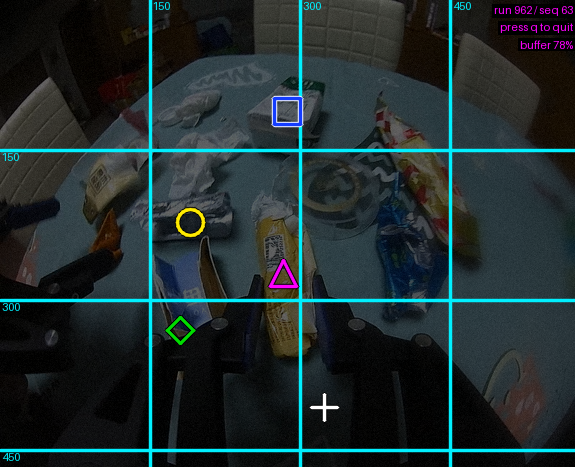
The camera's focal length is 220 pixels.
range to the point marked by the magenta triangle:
11.1 centimetres.
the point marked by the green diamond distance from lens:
10.1 centimetres.
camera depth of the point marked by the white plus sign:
9.8 centimetres.
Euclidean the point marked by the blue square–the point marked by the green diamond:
19.0 centimetres.
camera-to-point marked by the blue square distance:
18.1 centimetres.
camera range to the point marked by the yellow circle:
14.2 centimetres.
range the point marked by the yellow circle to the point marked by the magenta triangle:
7.6 centimetres.
